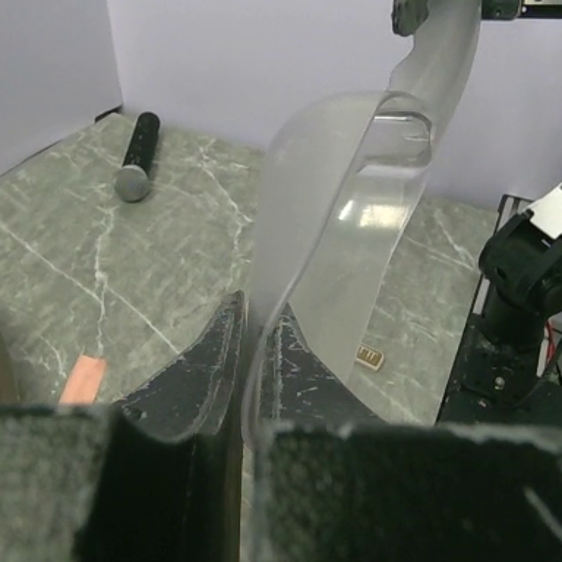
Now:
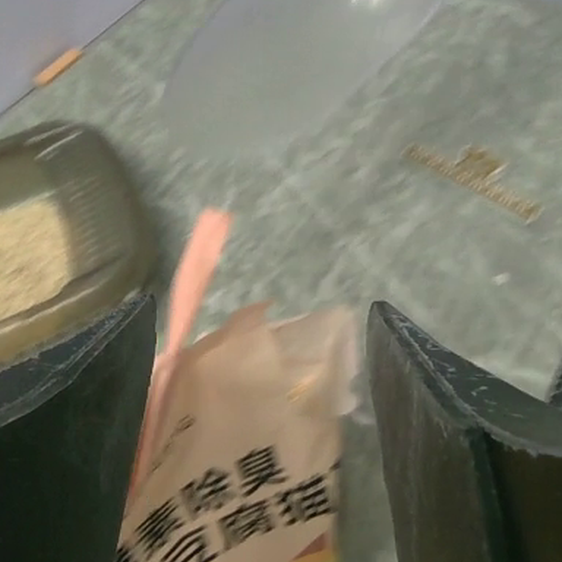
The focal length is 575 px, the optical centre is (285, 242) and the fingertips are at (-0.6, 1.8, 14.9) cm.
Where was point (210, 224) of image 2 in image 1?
[89, 370]
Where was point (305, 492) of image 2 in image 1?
out of view
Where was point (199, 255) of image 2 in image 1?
[75, 397]
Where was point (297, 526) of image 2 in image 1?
out of view
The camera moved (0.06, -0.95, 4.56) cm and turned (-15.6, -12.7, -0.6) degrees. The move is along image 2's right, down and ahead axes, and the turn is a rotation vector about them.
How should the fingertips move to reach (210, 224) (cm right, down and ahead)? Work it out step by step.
Same point in image 1: (89, 370)
Lens distortion: small, but the parallax is too slight for a reliable depth
Depth: about 23.7 cm
Right of the camera = (x - centre x) * depth / focal length = (210 - 285) * 23.7 / 575 = -3.1 cm
Down from the camera = (y - centre y) * depth / focal length = (224 - 242) * 23.7 / 575 = -0.7 cm
Offset = (right, down, depth) - fingertips = (-3.1, -0.7, 23.7) - (-0.6, 1.8, 14.9) = (-2.5, -2.5, 8.8) cm
Between the fingers? no
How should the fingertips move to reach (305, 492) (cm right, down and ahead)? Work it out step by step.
Same point in image 1: out of view, so can't triangulate
Depth: about 28.6 cm
Right of the camera = (x - centre x) * depth / focal length = (305 - 285) * 28.6 / 575 = 1.0 cm
Down from the camera = (y - centre y) * depth / focal length = (492 - 242) * 28.6 / 575 = 12.4 cm
Offset = (right, down, depth) - fingertips = (1.0, 12.4, 28.6) - (-0.6, 1.8, 14.9) = (1.6, 10.6, 13.7) cm
Between the fingers? no
